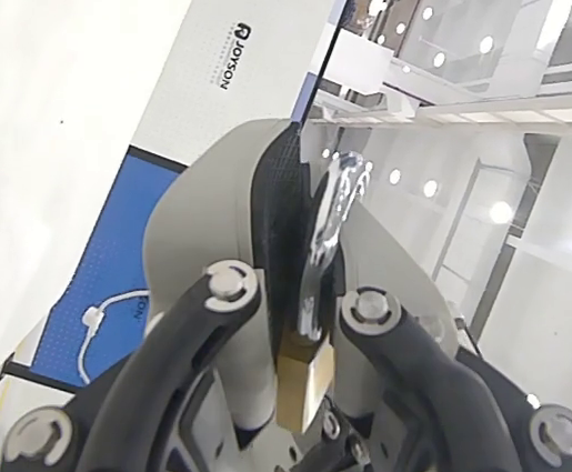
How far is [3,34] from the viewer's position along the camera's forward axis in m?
0.221

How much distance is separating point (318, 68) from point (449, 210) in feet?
25.458

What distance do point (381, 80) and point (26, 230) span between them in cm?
1040.0

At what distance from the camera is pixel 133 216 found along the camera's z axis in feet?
10.840

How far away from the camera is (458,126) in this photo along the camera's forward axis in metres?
10.433

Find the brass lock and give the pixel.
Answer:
(302, 380)

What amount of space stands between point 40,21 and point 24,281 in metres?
0.258

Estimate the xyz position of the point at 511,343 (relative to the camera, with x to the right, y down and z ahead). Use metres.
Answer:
(3.806, 1.819, 8.970)

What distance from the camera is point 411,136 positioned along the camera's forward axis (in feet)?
37.035

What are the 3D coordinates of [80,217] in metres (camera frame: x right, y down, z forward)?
(-0.211, -0.020, 0.556)

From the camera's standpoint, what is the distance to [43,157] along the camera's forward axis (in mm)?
353

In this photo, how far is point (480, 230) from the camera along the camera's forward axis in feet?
31.997

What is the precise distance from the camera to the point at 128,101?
540 mm

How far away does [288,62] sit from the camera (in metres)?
3.087
